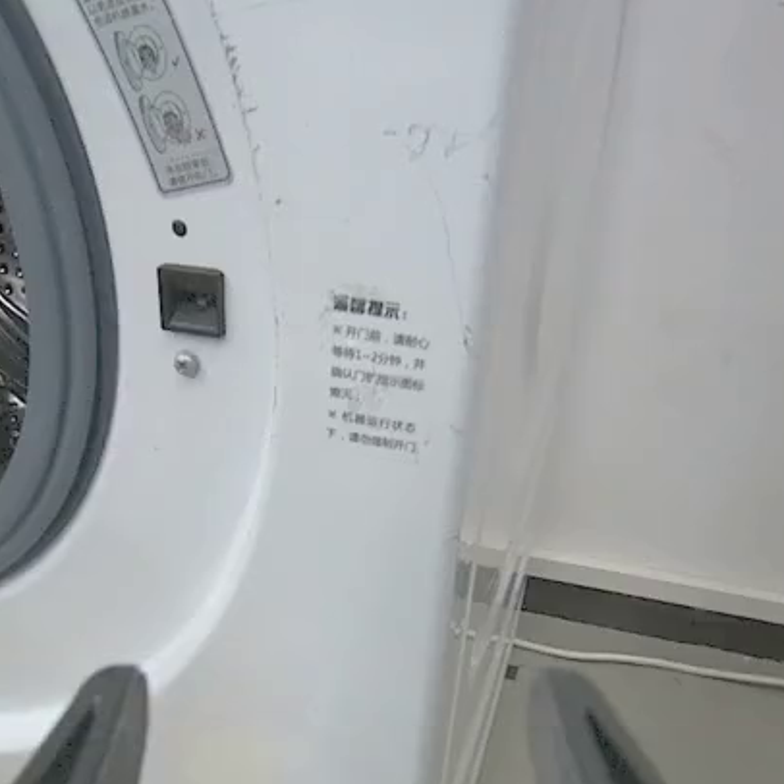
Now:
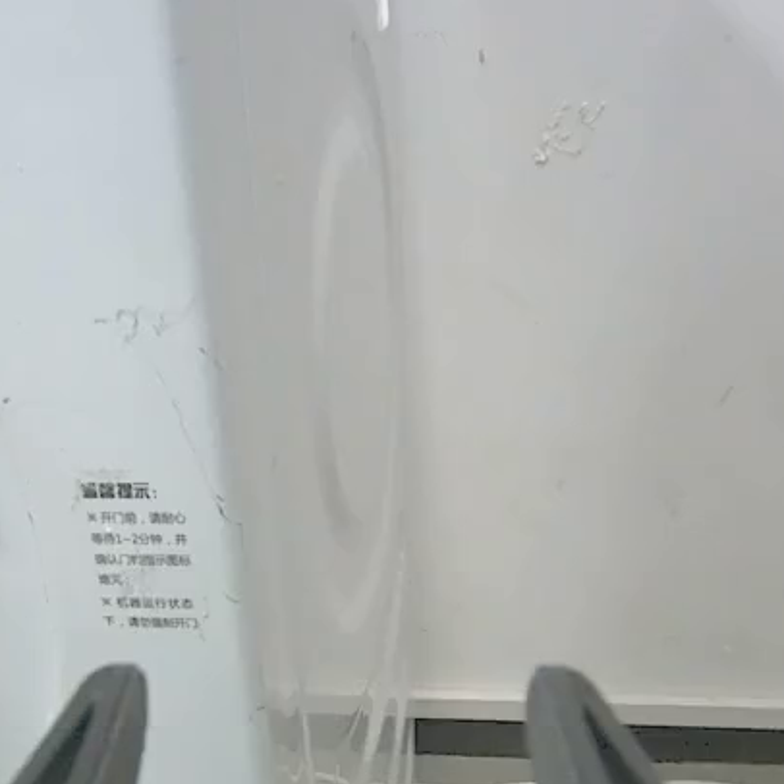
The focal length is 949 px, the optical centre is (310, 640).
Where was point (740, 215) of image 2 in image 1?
out of view
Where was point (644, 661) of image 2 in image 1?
[763, 553]
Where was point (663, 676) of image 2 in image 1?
[781, 571]
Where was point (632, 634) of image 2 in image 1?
[765, 525]
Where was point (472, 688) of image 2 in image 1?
[580, 553]
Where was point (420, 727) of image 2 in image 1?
[530, 585]
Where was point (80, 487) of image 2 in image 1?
[331, 298]
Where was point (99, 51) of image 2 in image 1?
out of view
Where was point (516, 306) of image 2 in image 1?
[726, 158]
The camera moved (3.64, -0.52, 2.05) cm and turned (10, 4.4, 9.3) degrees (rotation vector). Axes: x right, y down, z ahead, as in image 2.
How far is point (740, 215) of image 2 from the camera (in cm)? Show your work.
Same point in image 1: out of view, so can't triangulate
Estimated depth ≈ 66.0 cm
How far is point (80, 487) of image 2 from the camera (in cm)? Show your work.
Same point in image 1: (331, 298)
Lens distortion: small
With the camera's turn undone = (331, 298) rotated by (-10, -4.4, -9.3) degrees = (219, 481)
Shift in x = 219 - 80 = 139 px
Pixels from centre = 219 - 310 = -91 px
Depth = (focal length · move right - pixels from centre · move ahead) / shift = (949 · 3.64 - (-91) · 2.05) / 139 = (3454.36 - (-186.55)) / 139 = 3640.91 / 139 = 26.2 cm
